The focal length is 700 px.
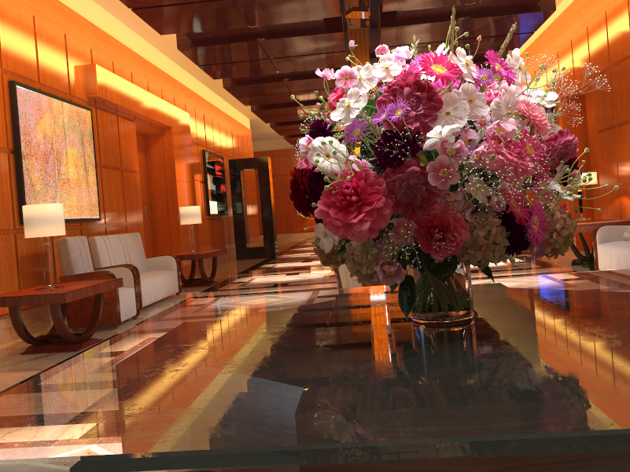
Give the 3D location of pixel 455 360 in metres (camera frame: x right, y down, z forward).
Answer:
(0.23, 0.21, 1.17)

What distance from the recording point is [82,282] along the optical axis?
652cm

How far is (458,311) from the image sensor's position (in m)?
1.53

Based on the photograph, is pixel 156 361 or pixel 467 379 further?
pixel 156 361

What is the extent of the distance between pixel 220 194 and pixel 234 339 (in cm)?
1514

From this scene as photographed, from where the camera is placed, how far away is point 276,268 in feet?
43.8

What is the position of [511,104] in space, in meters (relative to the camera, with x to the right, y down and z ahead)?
(0.40, -0.27, 1.41)

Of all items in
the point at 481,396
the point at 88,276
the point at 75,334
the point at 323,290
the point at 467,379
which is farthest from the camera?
the point at 88,276

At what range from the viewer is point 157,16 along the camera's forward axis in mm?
7491

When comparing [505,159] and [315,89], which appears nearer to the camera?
[505,159]

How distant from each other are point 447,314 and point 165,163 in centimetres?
1131

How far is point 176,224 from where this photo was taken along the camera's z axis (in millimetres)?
12380

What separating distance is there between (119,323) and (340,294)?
5.26 metres

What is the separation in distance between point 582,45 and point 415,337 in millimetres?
10369

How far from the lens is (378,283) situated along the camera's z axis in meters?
5.43

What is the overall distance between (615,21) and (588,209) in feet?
12.1

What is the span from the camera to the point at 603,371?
1.03 metres

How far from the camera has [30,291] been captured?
5.90 m

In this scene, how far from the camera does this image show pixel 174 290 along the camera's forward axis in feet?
31.1

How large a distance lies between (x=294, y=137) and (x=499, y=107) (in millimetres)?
19361

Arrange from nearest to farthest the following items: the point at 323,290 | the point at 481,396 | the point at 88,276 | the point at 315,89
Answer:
the point at 481,396, the point at 323,290, the point at 88,276, the point at 315,89

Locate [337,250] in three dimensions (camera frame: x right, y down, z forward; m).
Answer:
(0.05, 0.03, 1.66)
